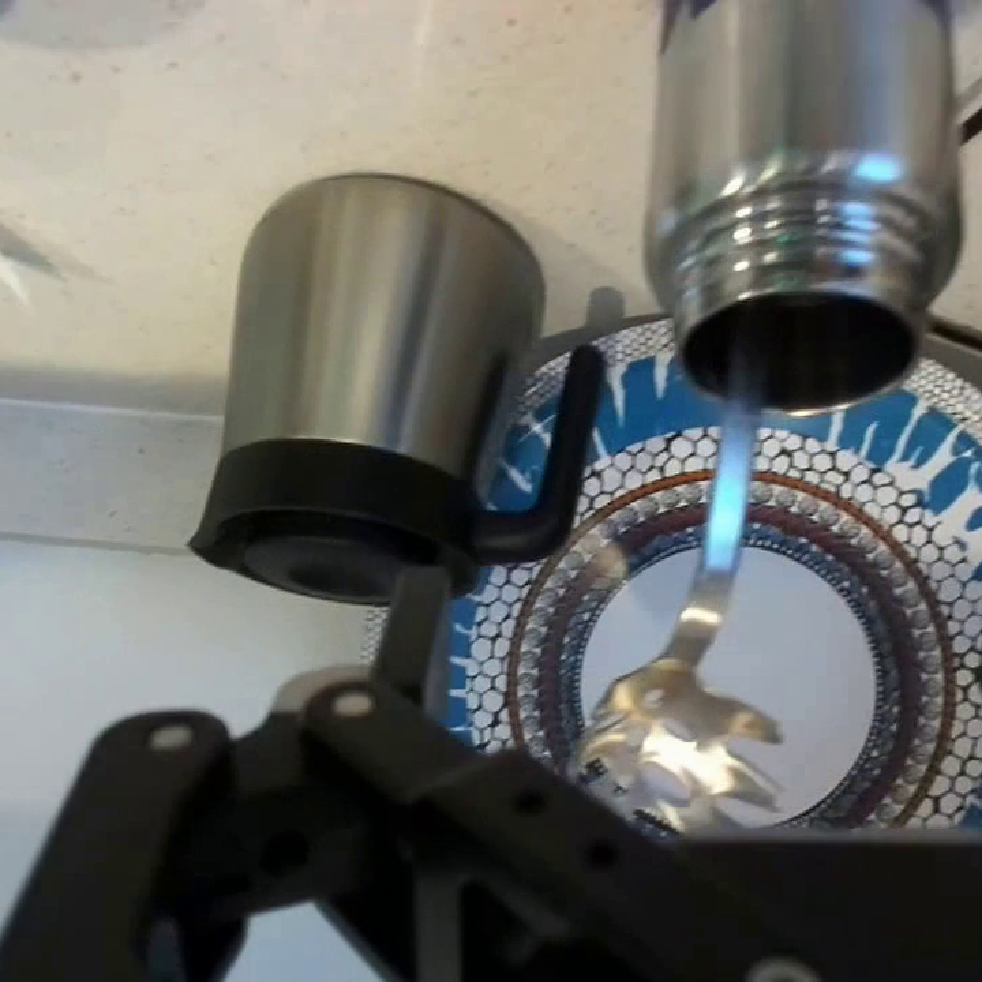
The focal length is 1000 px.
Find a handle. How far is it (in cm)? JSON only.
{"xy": [517, 536], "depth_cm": 46.3}
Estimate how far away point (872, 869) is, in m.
0.09
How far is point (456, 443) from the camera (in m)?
0.47
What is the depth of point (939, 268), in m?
0.22
